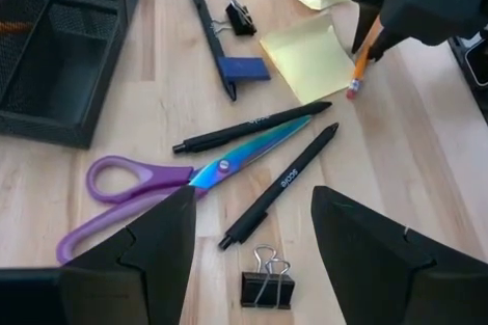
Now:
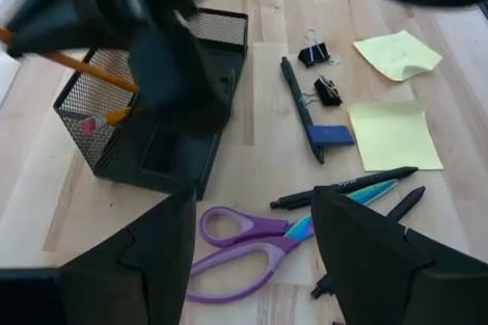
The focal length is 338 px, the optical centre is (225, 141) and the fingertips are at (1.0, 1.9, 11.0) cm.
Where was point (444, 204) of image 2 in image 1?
[357, 141]
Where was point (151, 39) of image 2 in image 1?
out of view
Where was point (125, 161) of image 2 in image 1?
out of view
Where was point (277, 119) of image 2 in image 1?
[183, 50]
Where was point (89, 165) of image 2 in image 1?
out of view
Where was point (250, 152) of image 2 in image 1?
[150, 88]
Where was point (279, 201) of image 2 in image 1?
[184, 145]
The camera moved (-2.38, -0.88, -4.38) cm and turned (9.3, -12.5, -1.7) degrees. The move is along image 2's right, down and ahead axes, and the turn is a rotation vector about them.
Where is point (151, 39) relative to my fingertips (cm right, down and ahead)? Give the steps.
Match in image 1: out of view, so can't triangulate
Estimated depth ≈ 13.9 cm
Right of the camera = (x - centre x) × depth / focal length = (151 - 225) × 13.9 / 338 = -3.0 cm
Down from the camera = (y - centre y) × depth / focal length = (39 - 141) × 13.9 / 338 = -4.2 cm
From the fingertips = (right, down, depth) - fingertips = (-3.0, -4.2, 13.9) - (1.0, 1.9, 11.0) = (-4.0, -6.1, 2.9) cm
Is that point where the fingertips would close? no
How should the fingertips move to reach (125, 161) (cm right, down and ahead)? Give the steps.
Match in image 1: out of view, so can't triangulate
Estimated depth ≈ 29.9 cm
Right of the camera = (x - centre x) × depth / focal length = (125 - 225) × 29.9 / 338 = -8.8 cm
Down from the camera = (y - centre y) × depth / focal length = (161 - 141) × 29.9 / 338 = 1.8 cm
From the fingertips = (right, down, depth) - fingertips = (-8.8, 1.8, 29.9) - (1.0, 1.9, 11.0) = (-9.8, -0.1, 18.9) cm
Is that point where the fingertips would close? no
